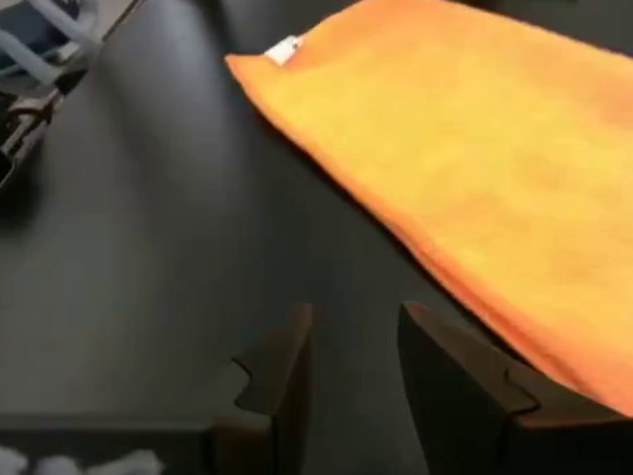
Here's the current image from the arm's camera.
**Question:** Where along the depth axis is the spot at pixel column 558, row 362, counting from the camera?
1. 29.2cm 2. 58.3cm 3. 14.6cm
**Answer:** 3

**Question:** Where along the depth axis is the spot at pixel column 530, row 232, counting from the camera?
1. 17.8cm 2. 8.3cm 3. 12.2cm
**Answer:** 1

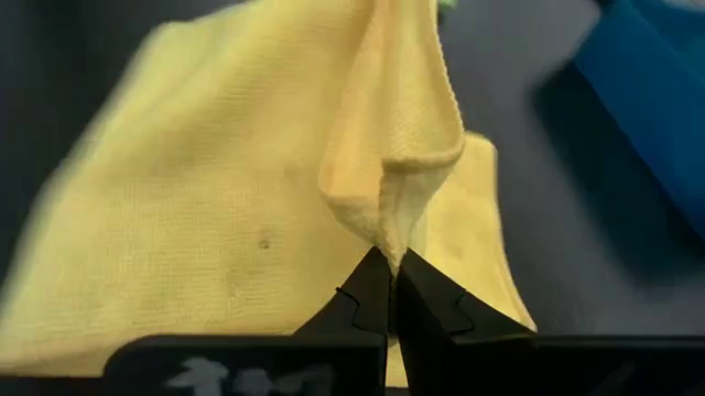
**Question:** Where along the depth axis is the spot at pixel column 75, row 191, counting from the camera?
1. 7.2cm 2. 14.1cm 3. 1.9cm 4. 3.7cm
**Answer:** 2

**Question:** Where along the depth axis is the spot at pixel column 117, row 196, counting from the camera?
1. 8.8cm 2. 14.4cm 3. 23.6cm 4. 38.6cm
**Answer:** 2

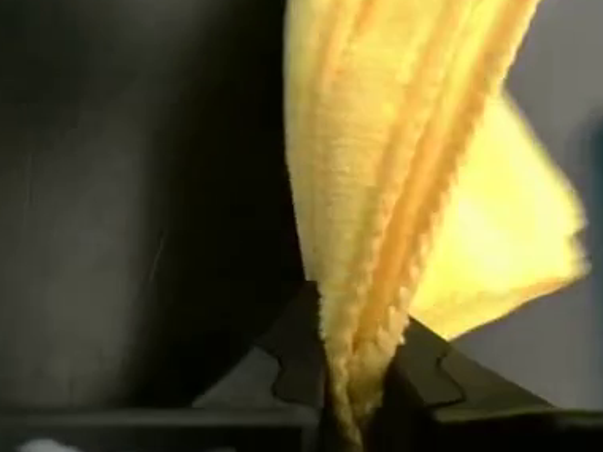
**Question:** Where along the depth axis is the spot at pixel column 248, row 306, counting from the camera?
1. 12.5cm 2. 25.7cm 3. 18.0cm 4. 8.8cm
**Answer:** 1

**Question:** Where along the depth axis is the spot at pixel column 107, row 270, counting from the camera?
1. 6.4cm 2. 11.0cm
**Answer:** 2

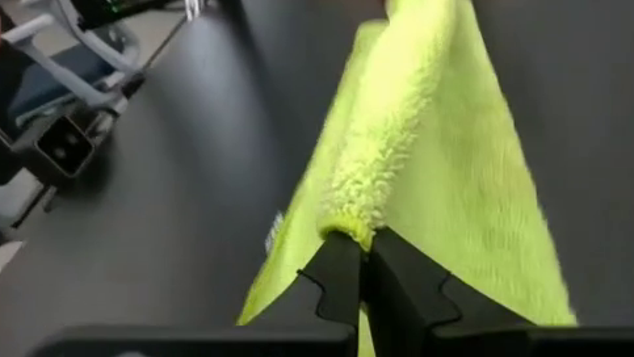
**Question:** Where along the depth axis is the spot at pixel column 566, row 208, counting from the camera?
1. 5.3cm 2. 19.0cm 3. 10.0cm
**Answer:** 2

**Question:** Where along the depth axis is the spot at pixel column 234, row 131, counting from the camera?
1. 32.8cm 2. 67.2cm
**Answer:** 1

